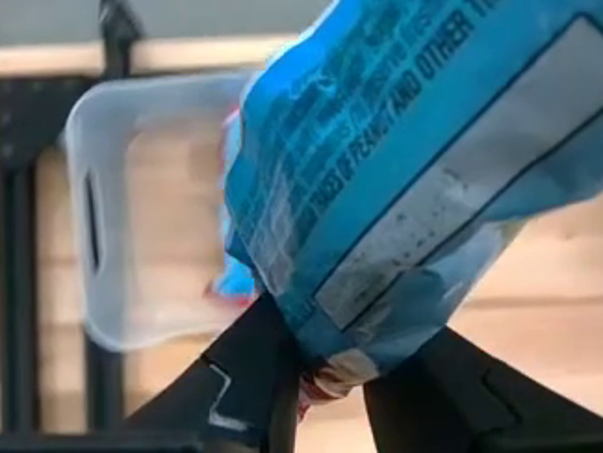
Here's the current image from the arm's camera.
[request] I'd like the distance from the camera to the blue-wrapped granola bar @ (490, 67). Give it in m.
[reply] 0.052 m or so.
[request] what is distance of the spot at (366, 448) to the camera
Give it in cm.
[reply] The depth is 39.4 cm.
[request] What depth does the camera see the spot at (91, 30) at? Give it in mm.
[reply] About 1250 mm.
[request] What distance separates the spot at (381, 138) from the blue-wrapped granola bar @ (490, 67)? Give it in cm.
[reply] 1.3 cm
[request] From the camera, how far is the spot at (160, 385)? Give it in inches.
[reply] 15.4 in from the camera.
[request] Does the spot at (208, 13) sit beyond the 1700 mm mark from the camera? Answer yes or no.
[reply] no
